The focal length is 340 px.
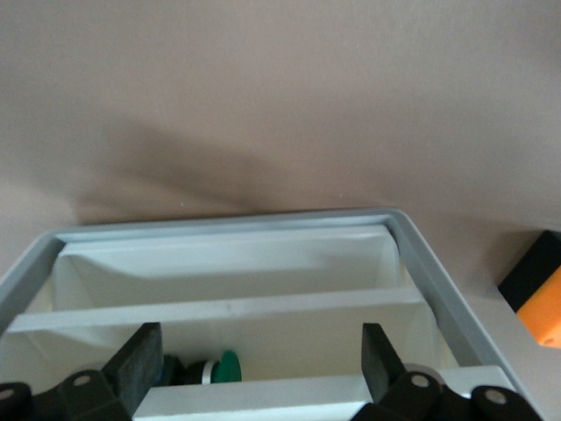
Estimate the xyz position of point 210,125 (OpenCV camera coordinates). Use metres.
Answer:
(-0.050, -0.060, 0.232)

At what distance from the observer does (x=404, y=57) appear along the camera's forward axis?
21.1cm

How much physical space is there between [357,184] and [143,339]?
18.6 centimetres

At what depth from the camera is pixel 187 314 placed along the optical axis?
0.202 m

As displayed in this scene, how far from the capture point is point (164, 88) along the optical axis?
8.52 inches

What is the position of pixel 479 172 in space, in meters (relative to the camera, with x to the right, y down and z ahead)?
(0.151, -0.032, 0.260)

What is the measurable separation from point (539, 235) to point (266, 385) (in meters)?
0.281

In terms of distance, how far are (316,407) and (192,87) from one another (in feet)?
0.635

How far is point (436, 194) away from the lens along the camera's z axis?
10.62 inches

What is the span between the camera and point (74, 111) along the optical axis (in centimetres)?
22.2

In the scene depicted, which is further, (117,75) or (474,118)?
(474,118)

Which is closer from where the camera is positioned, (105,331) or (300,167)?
(105,331)

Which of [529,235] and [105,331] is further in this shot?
[529,235]

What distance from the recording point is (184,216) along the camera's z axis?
273 millimetres

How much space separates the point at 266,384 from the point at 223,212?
147 mm

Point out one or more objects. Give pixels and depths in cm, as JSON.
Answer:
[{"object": "topmost shallow white tray drawer", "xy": [230, 263], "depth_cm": 27.4}]

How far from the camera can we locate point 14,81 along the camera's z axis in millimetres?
211

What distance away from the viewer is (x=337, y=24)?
0.200 metres
